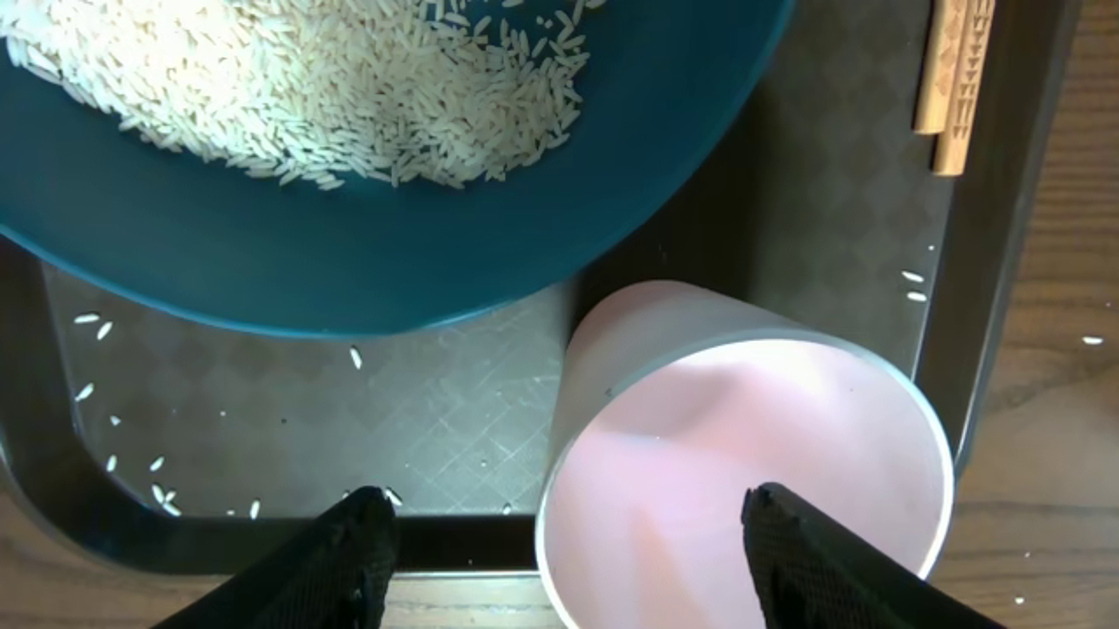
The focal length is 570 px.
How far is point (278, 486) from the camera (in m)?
0.186
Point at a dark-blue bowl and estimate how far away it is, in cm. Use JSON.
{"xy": [371, 259], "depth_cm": 14.1}
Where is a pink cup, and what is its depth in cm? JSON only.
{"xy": [721, 400], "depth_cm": 17.5}
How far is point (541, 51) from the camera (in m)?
0.151
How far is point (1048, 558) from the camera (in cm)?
22.0
